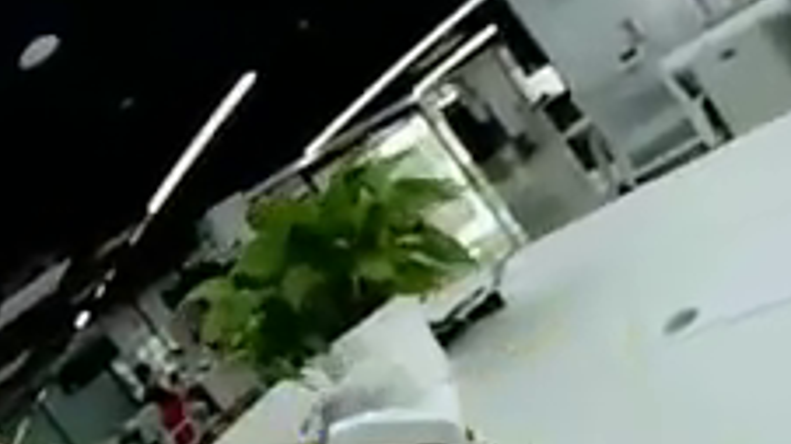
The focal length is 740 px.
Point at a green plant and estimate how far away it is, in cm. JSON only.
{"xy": [358, 242], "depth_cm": 90.6}
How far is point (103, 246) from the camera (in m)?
5.300
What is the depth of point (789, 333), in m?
0.490
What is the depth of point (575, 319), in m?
0.838
